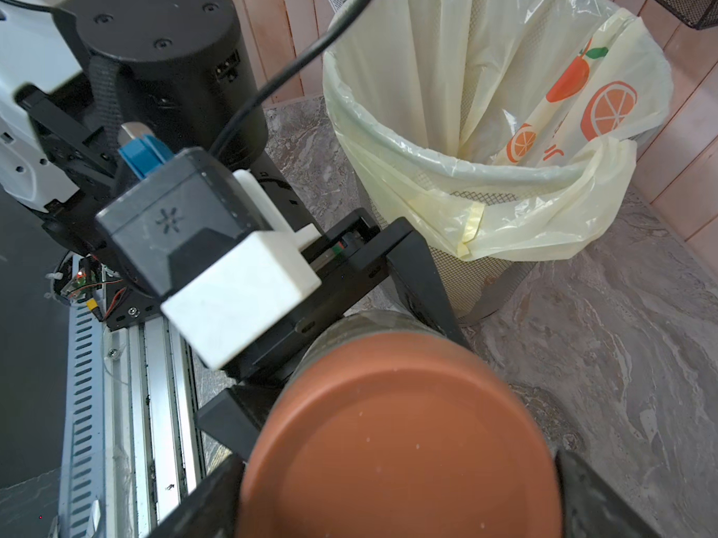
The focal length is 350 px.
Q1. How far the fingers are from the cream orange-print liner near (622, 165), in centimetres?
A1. 20.5cm

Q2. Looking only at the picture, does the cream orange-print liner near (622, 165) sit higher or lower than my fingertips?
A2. higher

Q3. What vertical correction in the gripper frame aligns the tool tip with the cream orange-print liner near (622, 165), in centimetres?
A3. up: 4.9cm

